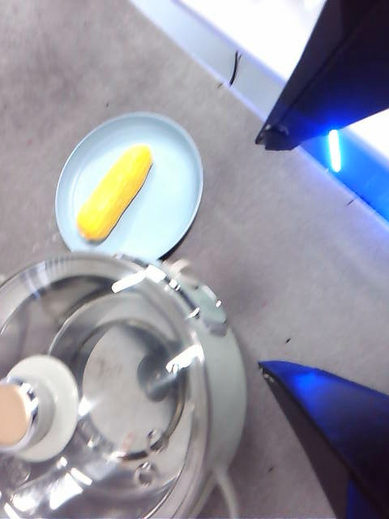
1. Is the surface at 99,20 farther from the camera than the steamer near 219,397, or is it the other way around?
surface at 99,20
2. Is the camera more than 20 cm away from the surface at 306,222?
Yes
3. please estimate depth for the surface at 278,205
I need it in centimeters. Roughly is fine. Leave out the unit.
40
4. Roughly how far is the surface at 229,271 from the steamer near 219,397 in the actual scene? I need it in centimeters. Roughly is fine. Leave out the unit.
16
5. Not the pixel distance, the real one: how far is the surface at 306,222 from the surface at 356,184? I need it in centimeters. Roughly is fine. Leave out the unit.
6
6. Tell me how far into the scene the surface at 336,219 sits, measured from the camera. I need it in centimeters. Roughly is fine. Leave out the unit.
38
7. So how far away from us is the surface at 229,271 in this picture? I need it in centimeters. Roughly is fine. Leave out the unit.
41
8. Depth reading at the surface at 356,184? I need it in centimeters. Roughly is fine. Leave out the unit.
38
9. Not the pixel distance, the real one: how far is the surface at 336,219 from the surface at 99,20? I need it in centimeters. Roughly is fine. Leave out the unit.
45
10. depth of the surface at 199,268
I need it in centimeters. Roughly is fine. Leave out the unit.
42
